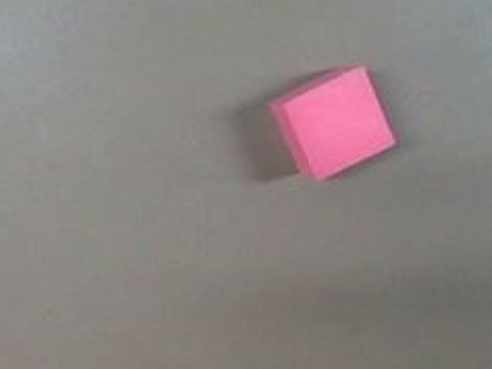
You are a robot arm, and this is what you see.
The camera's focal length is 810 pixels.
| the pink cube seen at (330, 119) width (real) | 65 mm |
